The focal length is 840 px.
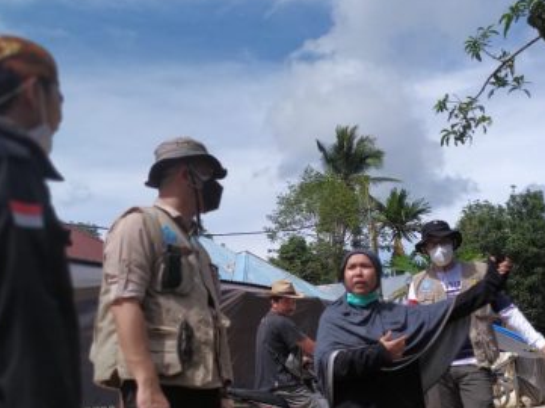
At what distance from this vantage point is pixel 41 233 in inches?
62.6

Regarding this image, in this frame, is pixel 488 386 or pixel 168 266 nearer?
pixel 168 266

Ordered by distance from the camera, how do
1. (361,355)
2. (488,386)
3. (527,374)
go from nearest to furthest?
(361,355) → (488,386) → (527,374)

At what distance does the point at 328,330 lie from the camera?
3.77m

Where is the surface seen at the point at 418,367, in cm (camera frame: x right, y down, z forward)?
(65, 73, 368)

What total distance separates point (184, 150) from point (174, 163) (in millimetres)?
60

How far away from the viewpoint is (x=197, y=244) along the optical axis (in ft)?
9.72

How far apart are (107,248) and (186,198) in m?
0.39

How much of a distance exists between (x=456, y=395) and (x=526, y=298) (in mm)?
22065

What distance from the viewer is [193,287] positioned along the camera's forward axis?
2769 millimetres

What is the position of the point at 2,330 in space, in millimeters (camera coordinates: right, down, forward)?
(-496, 232, 1535)

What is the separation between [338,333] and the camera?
147 inches

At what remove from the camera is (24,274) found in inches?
60.9

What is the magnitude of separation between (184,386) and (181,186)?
2.25 feet

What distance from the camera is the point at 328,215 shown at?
31.8 metres

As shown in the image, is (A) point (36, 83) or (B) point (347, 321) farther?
(B) point (347, 321)

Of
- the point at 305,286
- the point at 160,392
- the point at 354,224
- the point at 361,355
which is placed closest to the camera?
the point at 160,392

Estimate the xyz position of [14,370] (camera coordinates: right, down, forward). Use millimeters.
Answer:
(-472, 305, 1523)

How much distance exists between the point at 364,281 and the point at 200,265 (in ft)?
3.73

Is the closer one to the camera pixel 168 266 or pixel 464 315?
pixel 168 266

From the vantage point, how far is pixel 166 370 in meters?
2.63

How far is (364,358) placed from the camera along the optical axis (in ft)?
11.4

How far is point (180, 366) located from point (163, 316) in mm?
169
